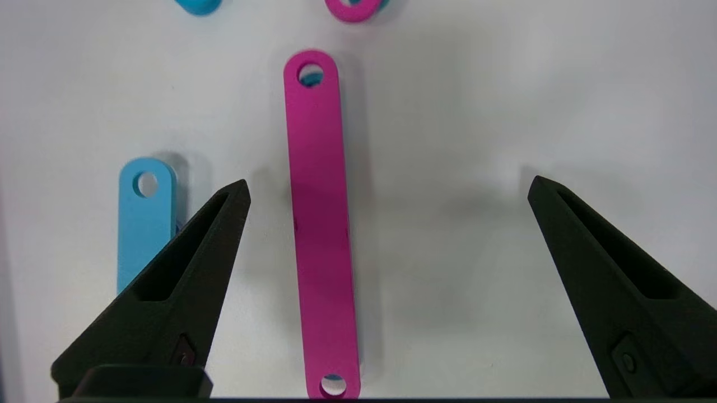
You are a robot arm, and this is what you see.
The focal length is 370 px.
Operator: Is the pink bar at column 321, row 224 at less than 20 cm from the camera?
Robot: yes
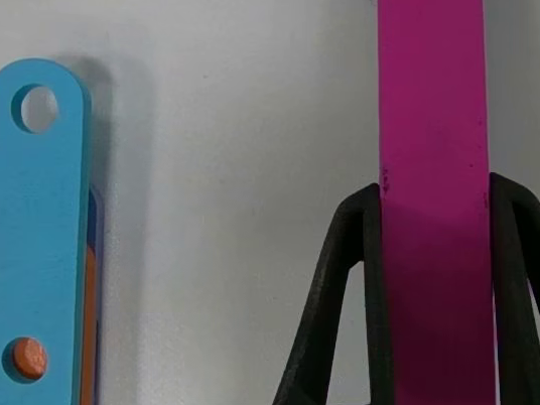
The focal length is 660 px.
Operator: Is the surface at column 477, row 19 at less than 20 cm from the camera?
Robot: yes
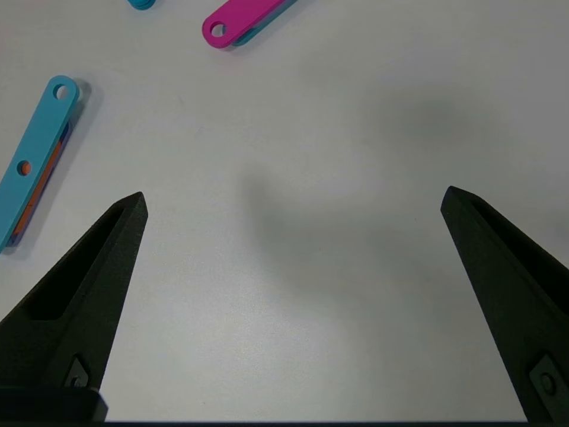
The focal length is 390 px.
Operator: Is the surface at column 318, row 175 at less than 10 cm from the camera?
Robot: no
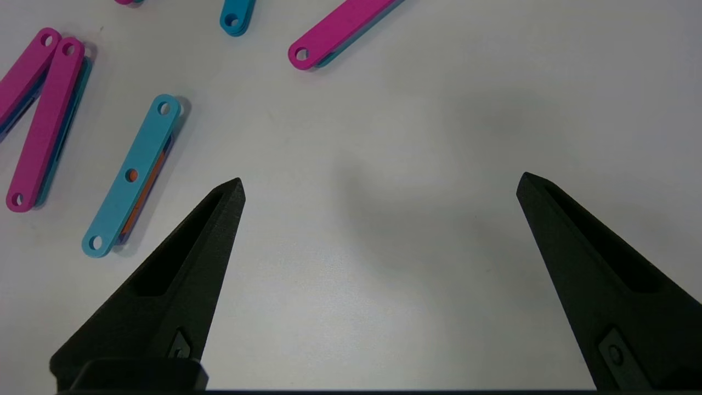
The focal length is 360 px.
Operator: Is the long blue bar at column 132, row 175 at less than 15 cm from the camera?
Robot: no
